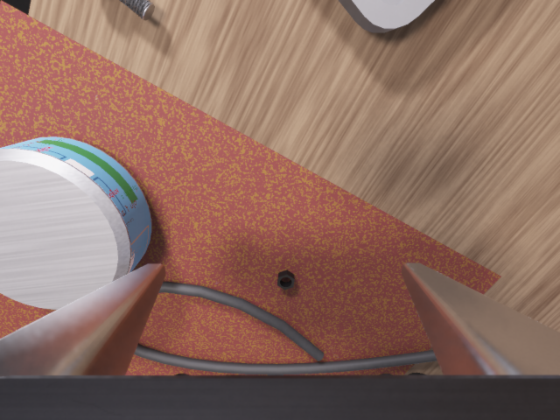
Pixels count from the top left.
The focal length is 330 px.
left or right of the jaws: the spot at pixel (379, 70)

Right

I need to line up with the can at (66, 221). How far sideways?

4 in to the left

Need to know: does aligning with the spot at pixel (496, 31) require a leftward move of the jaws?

No

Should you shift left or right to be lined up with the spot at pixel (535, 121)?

Right

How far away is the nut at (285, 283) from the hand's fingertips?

Around 3 in

